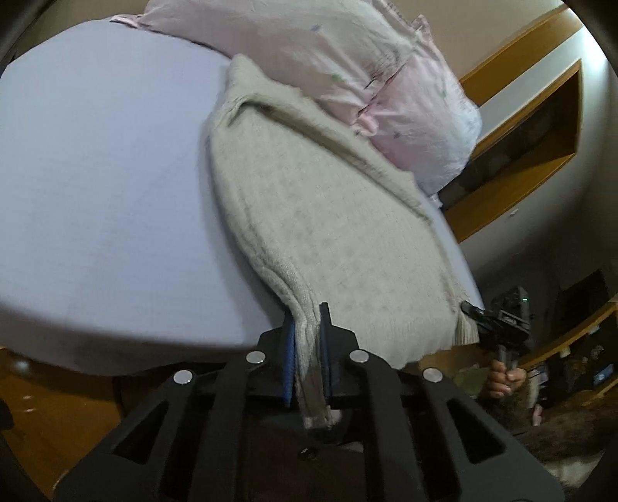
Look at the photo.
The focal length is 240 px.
Seen from the camera, the spot at [331, 58] lies at a depth of 33.0 cm.
From the viewpoint of this photo, the spot at [125, 271] is 8.1 cm away.
The camera sees the spot at [414, 98] at a depth of 45.2 cm.
The distance separating the spot at [294, 197] and the spot at [331, 58] is roughly 35.3 cm.
